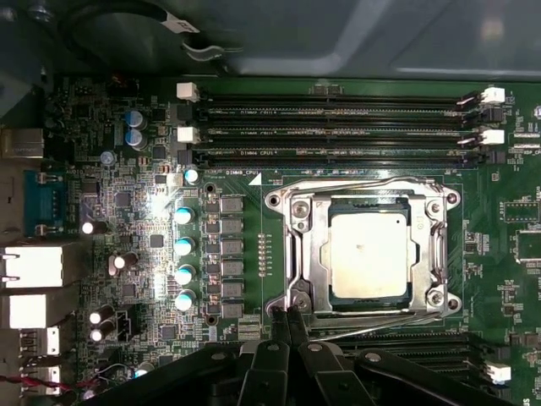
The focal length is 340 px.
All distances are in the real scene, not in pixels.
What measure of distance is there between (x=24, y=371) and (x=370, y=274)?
16.7 centimetres

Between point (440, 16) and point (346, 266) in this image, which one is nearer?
point (440, 16)

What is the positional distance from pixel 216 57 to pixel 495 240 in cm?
17.4

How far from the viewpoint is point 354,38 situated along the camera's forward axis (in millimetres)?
141

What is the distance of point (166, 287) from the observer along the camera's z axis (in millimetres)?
169

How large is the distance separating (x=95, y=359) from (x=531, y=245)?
0.780 ft

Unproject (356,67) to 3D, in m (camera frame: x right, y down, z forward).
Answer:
(0.044, -0.071, 0.166)

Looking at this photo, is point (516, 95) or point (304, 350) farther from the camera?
point (516, 95)

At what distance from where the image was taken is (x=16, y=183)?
14.7 cm

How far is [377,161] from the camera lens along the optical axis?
0.571 ft

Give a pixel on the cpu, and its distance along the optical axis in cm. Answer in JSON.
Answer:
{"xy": [369, 253], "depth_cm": 16.8}

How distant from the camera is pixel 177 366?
0.097 metres

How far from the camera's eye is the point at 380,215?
16.8 cm

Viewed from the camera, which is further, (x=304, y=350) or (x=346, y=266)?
(x=346, y=266)

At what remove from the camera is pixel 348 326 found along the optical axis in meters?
0.174

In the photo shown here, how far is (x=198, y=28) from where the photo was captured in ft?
0.445

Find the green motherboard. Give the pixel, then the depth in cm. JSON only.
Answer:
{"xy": [144, 211], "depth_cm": 16.9}

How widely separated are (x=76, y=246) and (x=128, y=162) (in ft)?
0.153

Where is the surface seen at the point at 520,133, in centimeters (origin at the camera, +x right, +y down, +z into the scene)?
(13.8, -4.2, 18.1)
